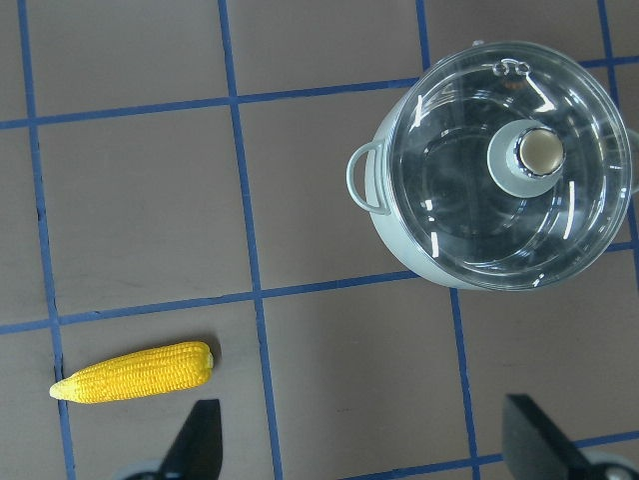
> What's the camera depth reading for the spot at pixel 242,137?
The spot at pixel 242,137 sits 22 inches from the camera.
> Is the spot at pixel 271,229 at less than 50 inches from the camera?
Yep
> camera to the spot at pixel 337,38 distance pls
The range from the camera to the spot at pixel 337,38 is 23 inches.
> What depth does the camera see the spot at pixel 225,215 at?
The range from the camera to the spot at pixel 225,215 is 22 inches.
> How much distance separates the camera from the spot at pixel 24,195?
In this image, the depth of the spot at pixel 24,195 is roughly 21 inches.
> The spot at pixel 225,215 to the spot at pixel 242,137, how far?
The 3D distance between the spot at pixel 225,215 and the spot at pixel 242,137 comes to 4 inches.
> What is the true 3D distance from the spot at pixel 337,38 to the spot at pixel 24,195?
distance from the spot at pixel 337,38 to the spot at pixel 24,195 is roughly 17 inches
